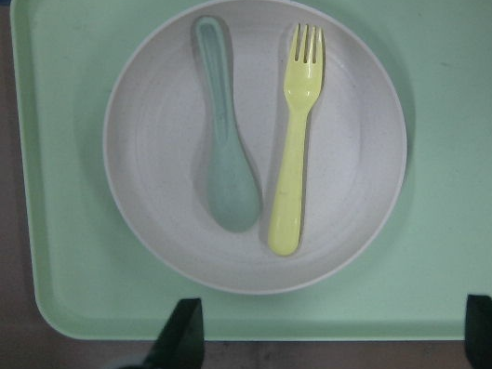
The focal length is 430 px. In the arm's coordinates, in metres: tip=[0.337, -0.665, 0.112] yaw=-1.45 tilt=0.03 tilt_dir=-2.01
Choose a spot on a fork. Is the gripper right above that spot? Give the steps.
Fork: pixel (302, 84)
Spot straight below the gripper: (312, 212)
Offset right in the picture ≈ -0.006 m
Offset up in the picture ≈ 0.085 m
Picture right, in the arm's axes = (cos(yaw), sin(yaw)) = (cos(-1.45), sin(-1.45)) = (0.121, -0.993)
Picture up, in the arm's axes = (-sin(yaw), cos(yaw)) = (0.993, 0.121)
Move = offset right × picture right + offset up × picture up = -0.006 × (0.121, -0.993) + 0.085 × (0.993, 0.121) = (0.084, 0.016) m
Goal = tip + move = (0.337, -0.665) + (0.084, 0.016) = (0.421, -0.649) m
Distance to move = √(0.084² + 0.016²) = 0.086 m
Lined up (within 0.02 m)? 0.086 ≥ 0.02, so no
